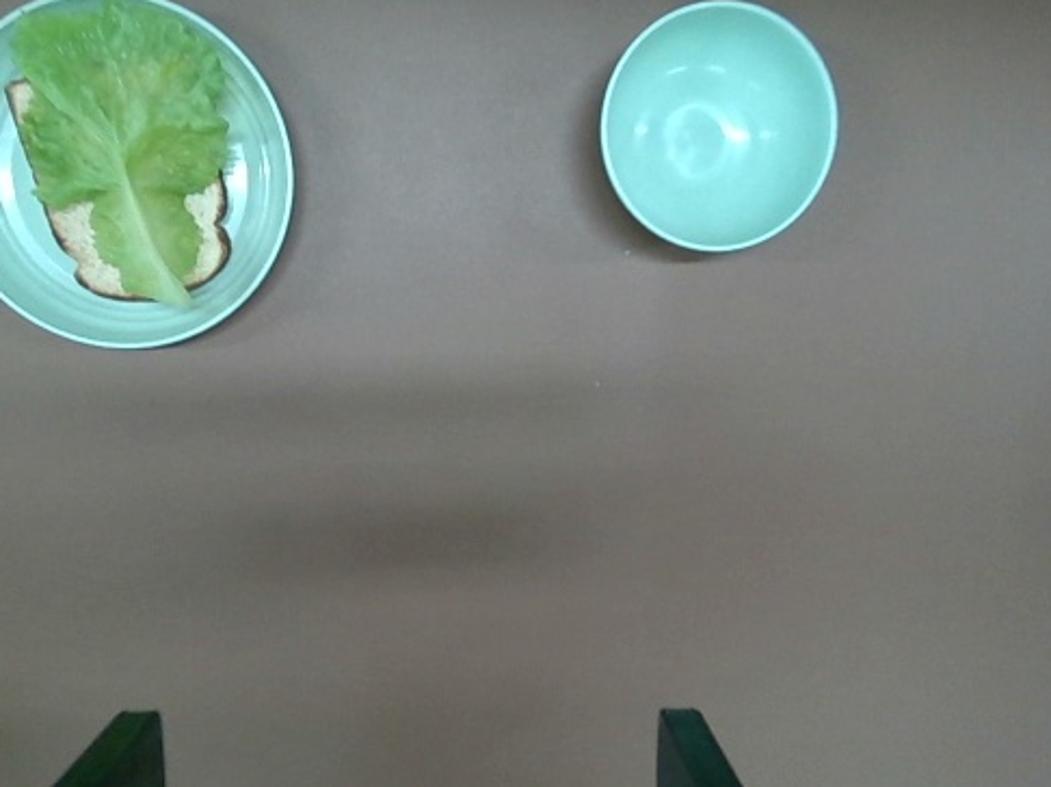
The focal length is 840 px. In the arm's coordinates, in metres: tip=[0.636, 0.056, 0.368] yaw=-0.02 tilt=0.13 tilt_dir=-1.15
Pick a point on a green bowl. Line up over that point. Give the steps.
Green bowl: pixel (721, 104)
Going straight down, the gripper lands at: (417, 391)
Error right in the image ≈ 0.185 m
Error up in the image ≈ 0.171 m
Image right, in the arm's axes = (cos(yaw), sin(yaw)) = (cos(-0.02), sin(-0.02)) = (1.000, -0.020)
Image up, in the arm's axes = (-sin(yaw), cos(yaw)) = (0.020, 1.000)
Move = error right × image right + error up × image up = 0.185 × (1.000, -0.020) + 0.171 × (0.020, 1.000) = (0.188, 0.167) m
Goal = tip + move = (0.636, 0.056) + (0.188, 0.167) = (0.824, 0.223) m
Distance to move = √(0.188² + 0.167²) = 0.251 m
Lined up to begin with (within 0.02 m)? 0.251 ≥ 0.02, so no
